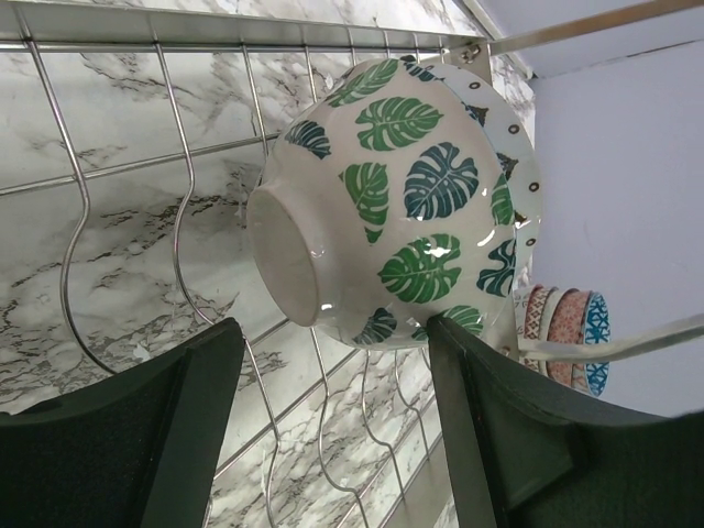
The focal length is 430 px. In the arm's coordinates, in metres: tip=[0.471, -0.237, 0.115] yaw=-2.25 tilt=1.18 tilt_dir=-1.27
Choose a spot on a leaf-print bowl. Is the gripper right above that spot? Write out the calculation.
Leaf-print bowl: at (380, 235)
Going straight down, the gripper lands at: (324, 322)
Error right in the picture ≈ -0.004 m
Error up in the picture ≈ 0.029 m
Picture right, in the arm's axes = (cos(yaw), sin(yaw)) = (cos(-2.25), sin(-2.25)) = (-0.628, -0.778)
Picture up, in the arm's axes = (-sin(yaw), cos(yaw)) = (0.778, -0.628)
Move = error right · picture right + error up · picture up = -0.004 · (-0.628, -0.778) + 0.029 · (0.778, -0.628) = (0.025, -0.015) m
Target = tip + move = (0.471, -0.237) + (0.025, -0.015) = (0.496, -0.252) m
Length of the move = √(0.025² + (-0.015)²) = 0.029 m
Lined up (within 0.02 m)? 0.029 ≥ 0.02, so no
